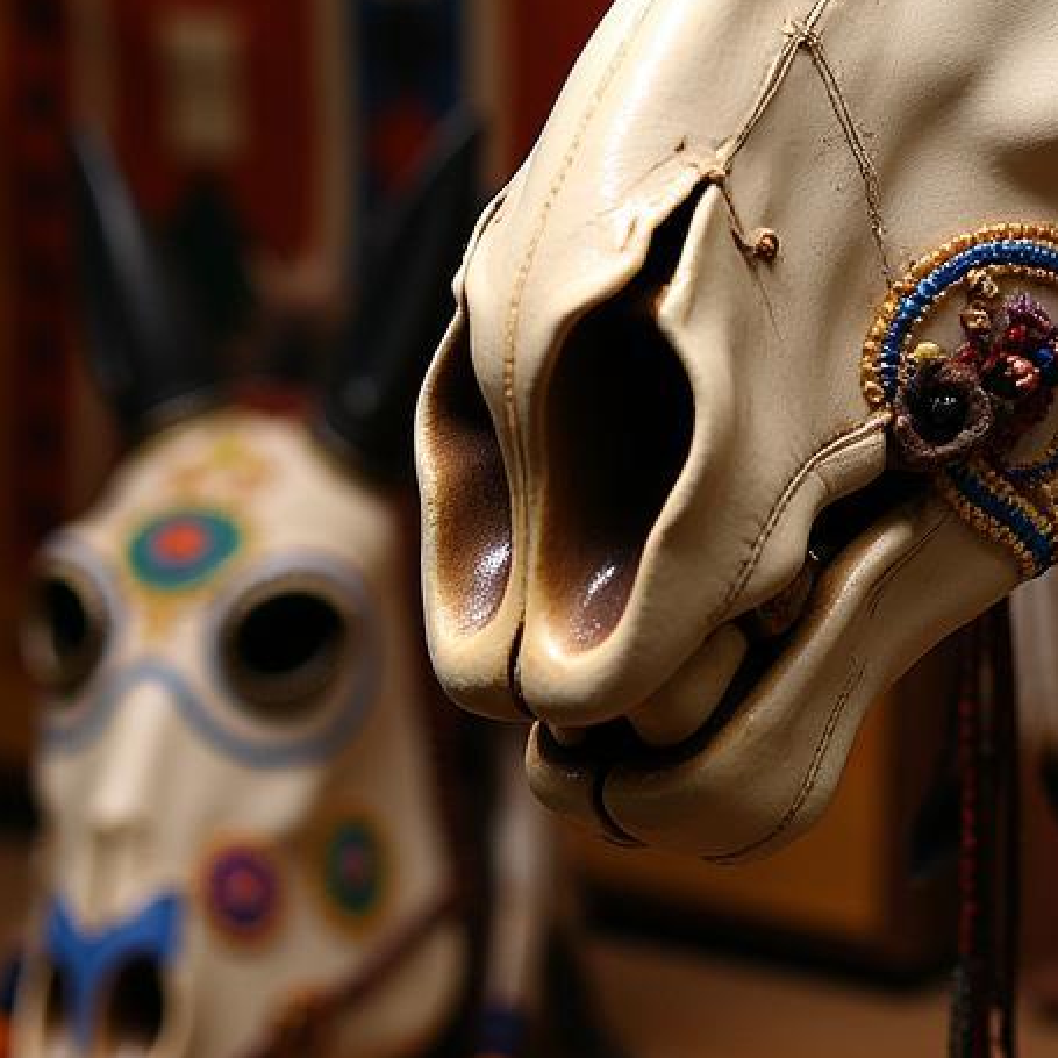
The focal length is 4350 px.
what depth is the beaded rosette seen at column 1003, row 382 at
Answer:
about 1.12 m
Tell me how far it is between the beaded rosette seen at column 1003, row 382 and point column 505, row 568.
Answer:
about 0.14 m
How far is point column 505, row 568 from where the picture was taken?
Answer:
about 1.07 m
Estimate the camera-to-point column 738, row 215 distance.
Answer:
about 1.07 m
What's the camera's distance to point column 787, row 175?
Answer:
about 1.09 m
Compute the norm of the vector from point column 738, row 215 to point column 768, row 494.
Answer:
about 0.07 m
